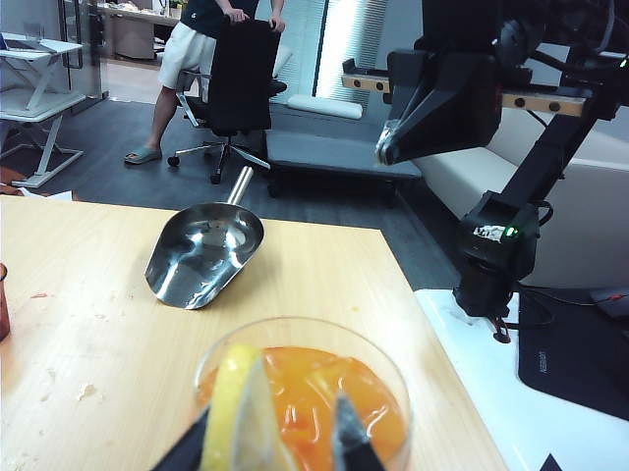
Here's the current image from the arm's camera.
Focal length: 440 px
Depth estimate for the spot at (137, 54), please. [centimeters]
About 520.7 centimeters from the camera.

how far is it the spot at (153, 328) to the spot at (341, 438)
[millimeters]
Estimated: 406 millimeters.

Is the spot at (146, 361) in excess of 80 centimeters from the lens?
Nope

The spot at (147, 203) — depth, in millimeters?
It's 2524 millimeters away.

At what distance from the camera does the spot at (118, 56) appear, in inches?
Its depth is about 202.6 inches.

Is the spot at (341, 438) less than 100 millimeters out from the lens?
Yep

